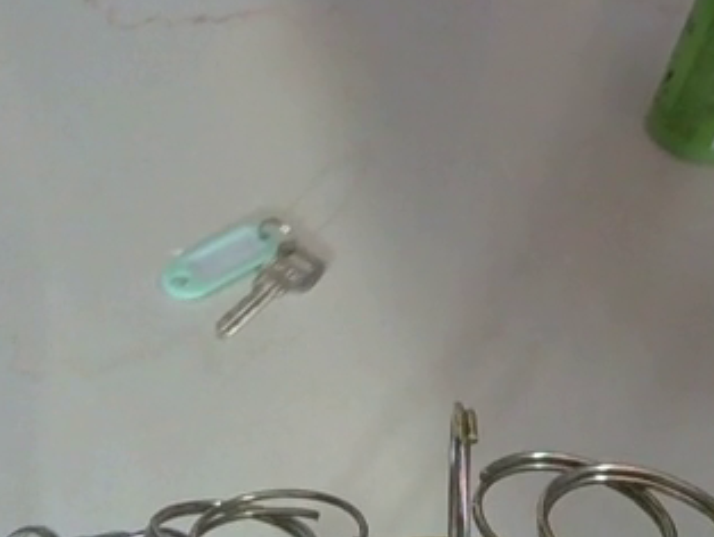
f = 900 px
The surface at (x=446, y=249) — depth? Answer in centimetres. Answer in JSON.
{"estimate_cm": 37.7}

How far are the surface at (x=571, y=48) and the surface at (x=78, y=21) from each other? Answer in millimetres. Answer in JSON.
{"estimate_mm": 259}

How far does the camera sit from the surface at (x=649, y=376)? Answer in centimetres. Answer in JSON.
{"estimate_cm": 34.1}

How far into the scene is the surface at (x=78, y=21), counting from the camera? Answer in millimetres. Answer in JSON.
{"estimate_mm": 458}

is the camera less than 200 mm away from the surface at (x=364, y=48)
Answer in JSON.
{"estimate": false}

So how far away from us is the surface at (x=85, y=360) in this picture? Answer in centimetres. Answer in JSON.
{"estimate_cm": 32.3}

